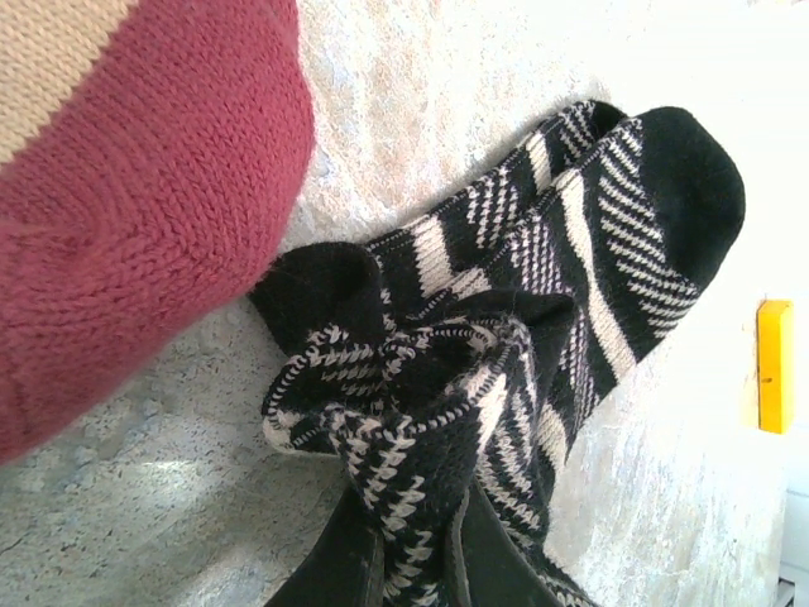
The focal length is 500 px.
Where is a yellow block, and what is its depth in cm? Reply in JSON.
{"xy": [776, 316], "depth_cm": 33.1}
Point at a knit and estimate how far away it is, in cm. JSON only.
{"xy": [156, 116], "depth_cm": 5.7}
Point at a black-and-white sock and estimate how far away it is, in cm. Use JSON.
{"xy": [417, 258], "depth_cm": 11.2}
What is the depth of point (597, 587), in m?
0.19
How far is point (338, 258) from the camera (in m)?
0.09
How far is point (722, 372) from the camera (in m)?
0.29
